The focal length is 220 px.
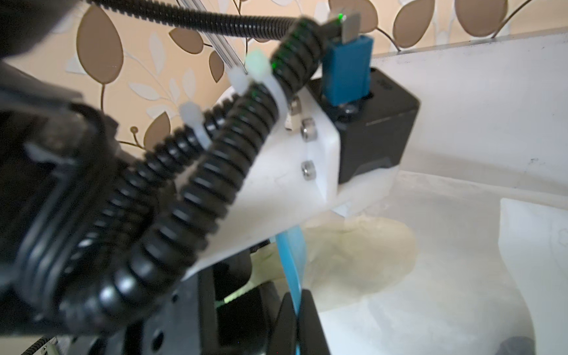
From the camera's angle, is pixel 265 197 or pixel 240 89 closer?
pixel 240 89

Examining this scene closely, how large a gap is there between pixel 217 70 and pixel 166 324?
31.18 inches

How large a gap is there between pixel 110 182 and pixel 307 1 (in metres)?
0.57

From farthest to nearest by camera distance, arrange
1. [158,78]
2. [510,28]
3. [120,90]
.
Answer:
[158,78]
[120,90]
[510,28]

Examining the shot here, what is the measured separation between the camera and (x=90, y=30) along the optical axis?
1.644 feet

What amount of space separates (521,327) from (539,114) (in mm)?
255

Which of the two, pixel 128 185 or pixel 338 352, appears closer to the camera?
pixel 128 185

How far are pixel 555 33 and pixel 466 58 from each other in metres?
0.12

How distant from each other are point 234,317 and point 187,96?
2.327 feet

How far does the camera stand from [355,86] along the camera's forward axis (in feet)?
0.22

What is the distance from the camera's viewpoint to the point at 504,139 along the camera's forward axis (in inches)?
11.09

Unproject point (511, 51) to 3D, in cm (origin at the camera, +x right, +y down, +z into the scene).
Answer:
(37.1, -19.2, 33.6)

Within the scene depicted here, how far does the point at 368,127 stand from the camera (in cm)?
6.5

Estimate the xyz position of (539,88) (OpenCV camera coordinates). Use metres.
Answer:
(0.362, -0.118, 0.290)

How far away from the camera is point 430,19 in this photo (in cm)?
40.7

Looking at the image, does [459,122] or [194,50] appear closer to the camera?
[459,122]

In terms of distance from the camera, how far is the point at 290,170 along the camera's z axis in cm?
7.9

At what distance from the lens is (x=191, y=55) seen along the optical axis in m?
0.67

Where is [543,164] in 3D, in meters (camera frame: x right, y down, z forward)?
(0.315, -0.015, 0.248)

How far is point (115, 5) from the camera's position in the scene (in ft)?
0.31

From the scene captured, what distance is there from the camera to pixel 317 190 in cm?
7.8

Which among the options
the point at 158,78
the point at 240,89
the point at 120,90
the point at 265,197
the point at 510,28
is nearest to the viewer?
the point at 240,89

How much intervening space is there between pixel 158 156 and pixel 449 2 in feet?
1.76
